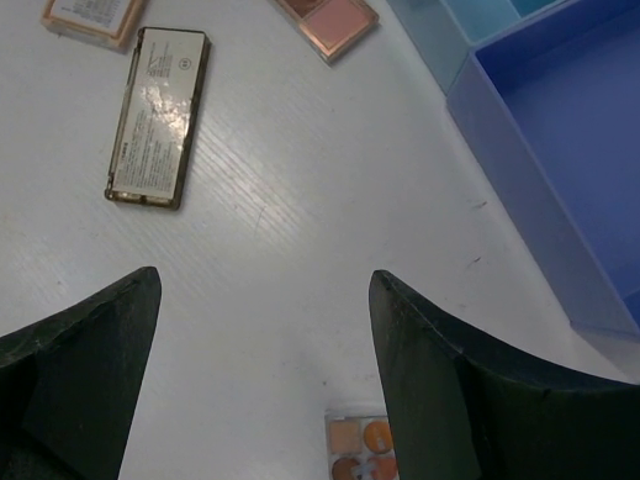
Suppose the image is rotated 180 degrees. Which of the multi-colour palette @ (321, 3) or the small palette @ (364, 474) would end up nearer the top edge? the small palette
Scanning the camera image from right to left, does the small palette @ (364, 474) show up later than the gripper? no
